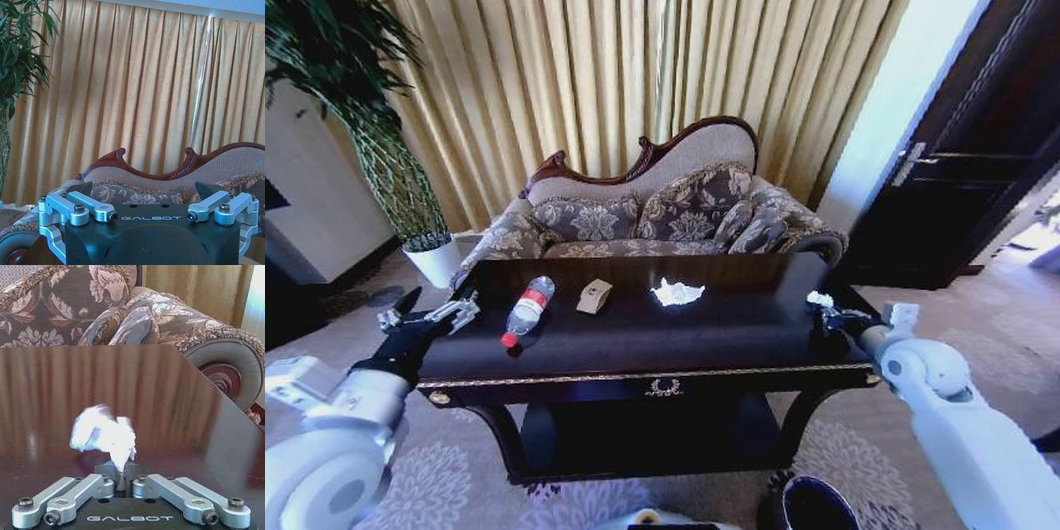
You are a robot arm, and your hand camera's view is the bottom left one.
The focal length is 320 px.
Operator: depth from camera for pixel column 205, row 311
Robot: Roughly 2.38 m.
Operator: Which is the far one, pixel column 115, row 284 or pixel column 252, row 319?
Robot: Pixel column 252, row 319, by depth.
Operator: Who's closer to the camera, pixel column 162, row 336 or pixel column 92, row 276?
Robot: pixel column 162, row 336
